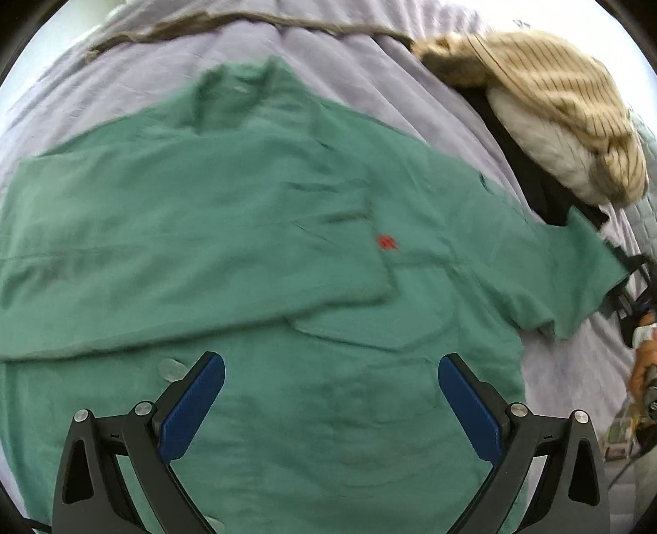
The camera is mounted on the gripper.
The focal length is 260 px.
Q: distance between the point at x=377, y=288 and the point at x=209, y=284 (centimeters)? Just the number. 11.4
I'm trying to tell which is farther from the camera, the point at x=246, y=461 or the point at x=377, y=288. point at x=377, y=288
How far is the point at x=476, y=363 from me, looking through this camera (centimeters)? Just the number. 17.6
